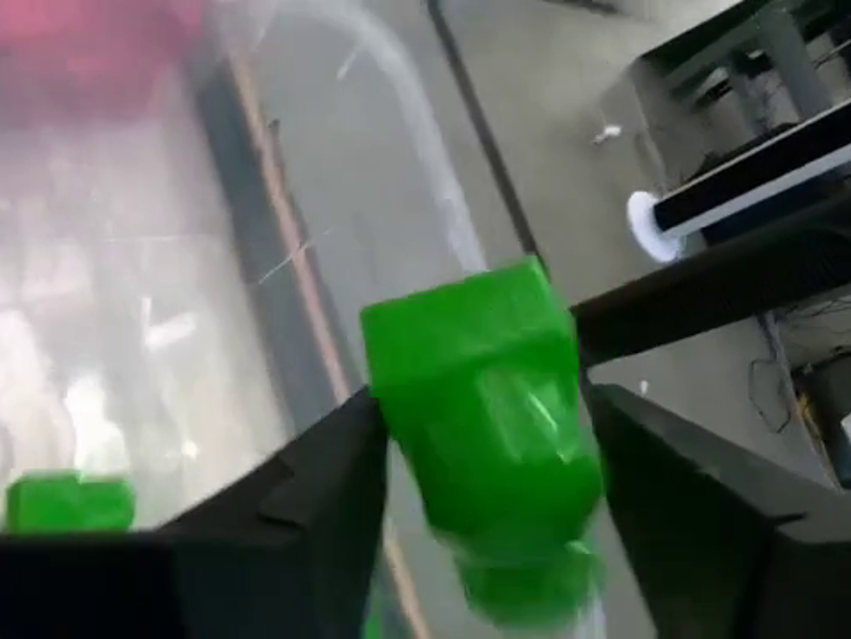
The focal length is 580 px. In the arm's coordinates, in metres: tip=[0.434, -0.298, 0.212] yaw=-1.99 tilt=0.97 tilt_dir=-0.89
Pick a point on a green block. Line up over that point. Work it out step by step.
Green block: at (479, 426)
Where the gripper would land: (487, 419)
Error right in the picture ≈ -0.012 m
Error up in the picture ≈ -0.008 m
Picture right, in the arm's axes = (cos(yaw), sin(yaw)) = (cos(-1.99), sin(-1.99)) = (-0.407, -0.913)
Picture up, in the arm's axes = (-sin(yaw), cos(yaw)) = (0.913, -0.407)
Move = error right * picture right + error up * picture up = -0.012 * (-0.407, -0.913) + (-0.008) * (0.913, -0.407) = (-0.002, 0.014) m
New position = tip + move = (0.434, -0.298) + (-0.002, 0.014) = (0.432, -0.284) m
Distance to move = sqrt((-0.002)^2 + 0.014^2) = 0.014 m
Already lined up (within 0.02 m)? 0.014 < 0.02, so yes
